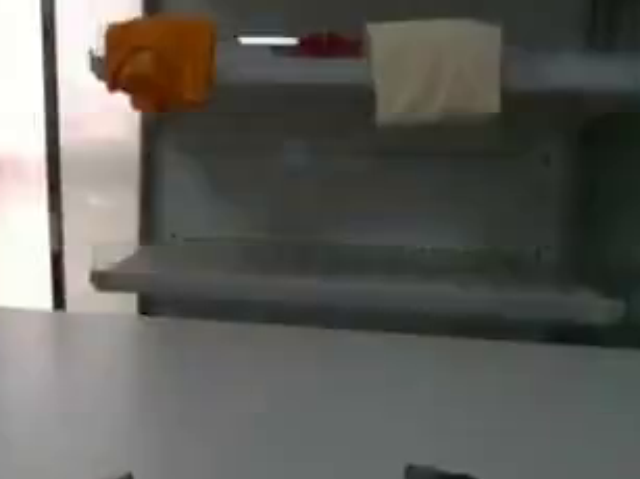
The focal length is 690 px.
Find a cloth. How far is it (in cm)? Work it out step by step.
Position in the image: (432, 57)
Endpoints: (374, 75), (501, 67)
Apparent size = sqrt((501 - 374)^2 + (75 - 67)^2) = 127 px
Real size: about 19.3 cm
Distance = focal length * real size / apparent size = 690 * 19.3 / 127 = 104.9 cm
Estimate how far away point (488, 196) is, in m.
1.445
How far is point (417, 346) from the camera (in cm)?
60.3
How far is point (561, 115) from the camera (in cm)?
137.8
